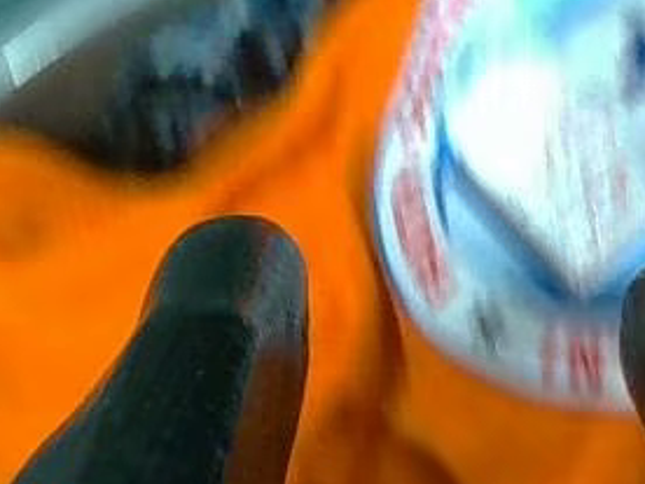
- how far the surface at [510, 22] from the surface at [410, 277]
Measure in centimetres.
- Around 4.1 cm.
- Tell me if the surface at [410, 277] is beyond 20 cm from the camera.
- No.
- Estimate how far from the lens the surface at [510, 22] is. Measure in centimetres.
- Around 13.7 cm.
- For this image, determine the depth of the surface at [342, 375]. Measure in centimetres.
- Around 14.3 cm.
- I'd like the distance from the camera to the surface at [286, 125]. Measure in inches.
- Around 6.7 in.
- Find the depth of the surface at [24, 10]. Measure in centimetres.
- Around 24.8 cm.
